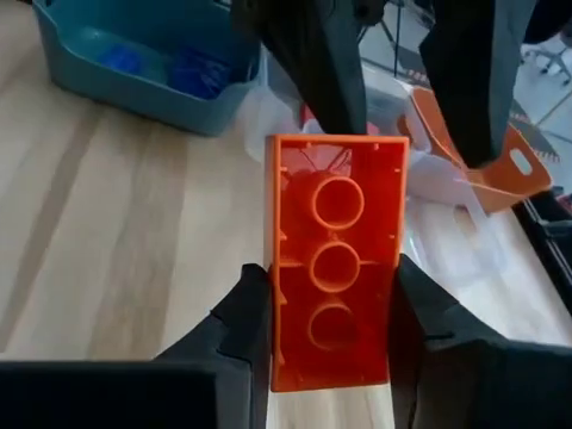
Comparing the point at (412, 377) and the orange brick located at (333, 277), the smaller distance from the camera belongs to the point at (412, 377).
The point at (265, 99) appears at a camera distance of thirty-seven centimetres.
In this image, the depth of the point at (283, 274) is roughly nine centimetres.
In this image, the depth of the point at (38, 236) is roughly twenty-seven centimetres.
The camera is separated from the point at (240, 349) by six centimetres.
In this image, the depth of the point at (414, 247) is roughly forty-four centimetres.
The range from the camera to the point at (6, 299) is twenty-three centimetres.
